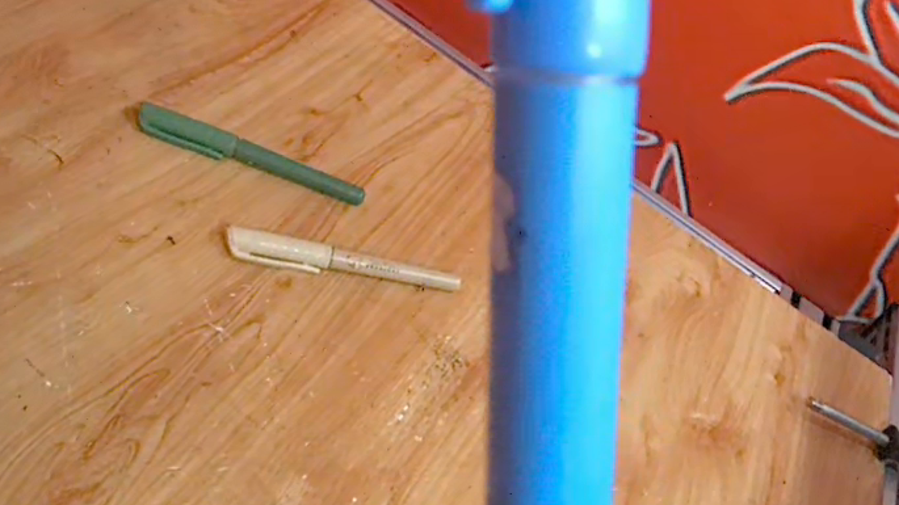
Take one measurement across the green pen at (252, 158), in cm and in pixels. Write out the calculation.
True size ≈ 13.9 cm
Edge pixels: (137, 114), (362, 200)
Size in pixels = √((362 − 137)² + (200 − 114)²) = 241 px
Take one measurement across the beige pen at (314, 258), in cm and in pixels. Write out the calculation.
True size ≈ 13.5 cm
Edge pixels: (228, 241), (458, 287)
Size in pixels = √((458 − 228)² + (287 − 241)²) = 235 px
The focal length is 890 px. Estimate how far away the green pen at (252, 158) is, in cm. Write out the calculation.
Depth = focal length × true size / size in pixels = 890 × 13.9 / 241 = 51.3 cm
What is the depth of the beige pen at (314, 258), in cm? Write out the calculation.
Depth = focal length × true size / size in pixels = 890 × 13.5 / 235 = 51.1 cm
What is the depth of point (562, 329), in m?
0.070
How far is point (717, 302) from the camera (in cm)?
63.9
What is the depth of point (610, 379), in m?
0.072
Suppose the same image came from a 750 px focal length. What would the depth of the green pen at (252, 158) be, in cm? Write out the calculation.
Depth = focal length × true size / size in pixels = 750 × 13.9 / 241 = 43.3 cm
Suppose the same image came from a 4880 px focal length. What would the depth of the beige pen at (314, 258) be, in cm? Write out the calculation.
Depth = focal length × true size / size in pixels = 4880 × 13.5 / 235 = 280.3 cm
